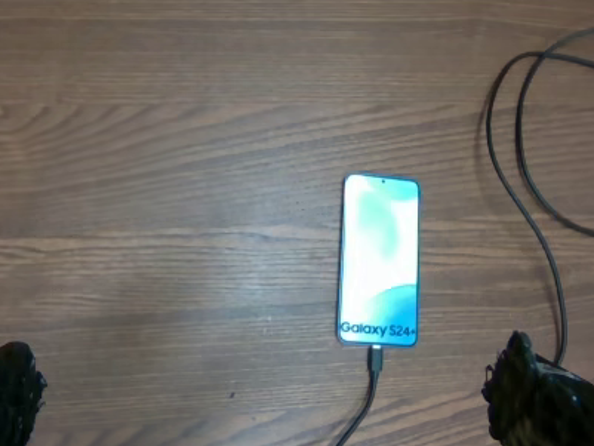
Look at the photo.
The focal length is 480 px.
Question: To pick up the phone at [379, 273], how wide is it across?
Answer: 7.4 centimeters

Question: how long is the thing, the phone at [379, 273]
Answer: 15.8 centimeters

